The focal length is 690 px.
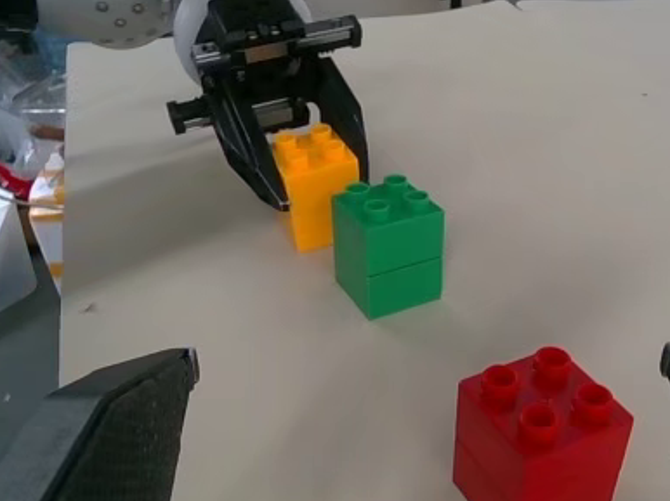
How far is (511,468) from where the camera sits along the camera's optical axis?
0.164m

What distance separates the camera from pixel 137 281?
30.8cm

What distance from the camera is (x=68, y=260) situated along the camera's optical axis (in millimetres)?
324

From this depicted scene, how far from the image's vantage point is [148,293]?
0.300 meters

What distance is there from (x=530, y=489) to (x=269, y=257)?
0.592ft

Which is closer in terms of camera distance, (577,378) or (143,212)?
(577,378)

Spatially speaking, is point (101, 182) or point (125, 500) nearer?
point (125, 500)

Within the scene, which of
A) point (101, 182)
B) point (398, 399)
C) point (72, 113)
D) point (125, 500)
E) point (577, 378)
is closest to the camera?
point (125, 500)

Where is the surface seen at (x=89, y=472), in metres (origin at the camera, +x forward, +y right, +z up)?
(0.069, -0.024, -0.022)

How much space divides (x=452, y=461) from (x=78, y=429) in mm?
153

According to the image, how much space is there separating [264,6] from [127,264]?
13.4 centimetres

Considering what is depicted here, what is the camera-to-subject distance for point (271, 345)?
0.262 meters

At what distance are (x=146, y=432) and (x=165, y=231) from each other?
0.866ft

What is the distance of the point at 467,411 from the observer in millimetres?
180

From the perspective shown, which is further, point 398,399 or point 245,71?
point 245,71

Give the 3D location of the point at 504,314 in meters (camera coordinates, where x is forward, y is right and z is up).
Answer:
(0.268, 0.067, -0.025)

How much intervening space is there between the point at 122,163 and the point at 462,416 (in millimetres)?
292

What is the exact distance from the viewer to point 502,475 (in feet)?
0.552

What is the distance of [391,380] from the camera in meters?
0.239

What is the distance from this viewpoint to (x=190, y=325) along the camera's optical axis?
0.913 feet

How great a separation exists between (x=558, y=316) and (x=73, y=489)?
0.229m

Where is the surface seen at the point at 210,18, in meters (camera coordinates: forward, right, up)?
(0.329, -0.055, 0.105)

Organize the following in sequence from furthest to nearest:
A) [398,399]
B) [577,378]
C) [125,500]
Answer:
[398,399] → [577,378] → [125,500]
